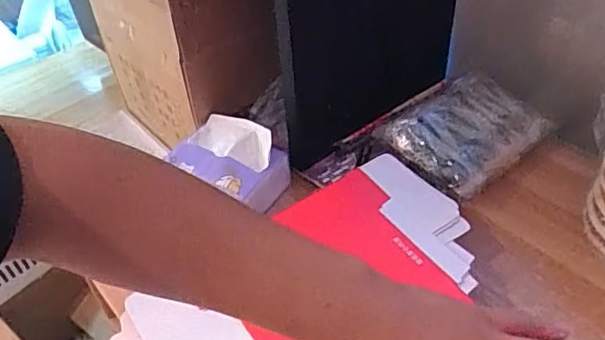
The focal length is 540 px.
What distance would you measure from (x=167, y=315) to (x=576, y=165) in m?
0.575

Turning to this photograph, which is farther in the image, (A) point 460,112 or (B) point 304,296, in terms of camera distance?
(A) point 460,112

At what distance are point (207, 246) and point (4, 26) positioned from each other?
139.9 cm

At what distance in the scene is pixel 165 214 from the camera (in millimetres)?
282

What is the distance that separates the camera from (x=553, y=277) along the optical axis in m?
0.579

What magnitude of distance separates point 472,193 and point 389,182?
118 mm

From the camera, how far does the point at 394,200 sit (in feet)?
1.933

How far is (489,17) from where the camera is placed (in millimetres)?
963

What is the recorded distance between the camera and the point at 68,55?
1110 millimetres

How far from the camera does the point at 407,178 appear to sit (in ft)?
2.006

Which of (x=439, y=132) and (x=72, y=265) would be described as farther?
(x=439, y=132)

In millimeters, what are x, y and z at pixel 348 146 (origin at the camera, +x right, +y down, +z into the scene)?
(61, -31, 723)

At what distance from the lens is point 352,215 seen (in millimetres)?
572

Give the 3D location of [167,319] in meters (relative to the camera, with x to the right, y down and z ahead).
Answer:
(-0.125, 0.138, 0.500)

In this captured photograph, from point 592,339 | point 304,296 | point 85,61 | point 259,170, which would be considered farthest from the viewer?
point 85,61

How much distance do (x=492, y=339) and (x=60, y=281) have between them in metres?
1.172

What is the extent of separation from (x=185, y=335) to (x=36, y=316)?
0.964 meters

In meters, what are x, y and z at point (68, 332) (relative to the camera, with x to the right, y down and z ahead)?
(-0.560, 0.388, 1.291)

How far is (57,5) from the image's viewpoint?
51.26 inches

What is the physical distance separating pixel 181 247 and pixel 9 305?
47.67 inches

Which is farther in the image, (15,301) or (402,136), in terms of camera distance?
(15,301)

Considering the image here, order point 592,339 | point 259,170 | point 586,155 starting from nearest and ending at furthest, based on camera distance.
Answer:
point 592,339 < point 259,170 < point 586,155

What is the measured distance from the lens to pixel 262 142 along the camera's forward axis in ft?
2.105
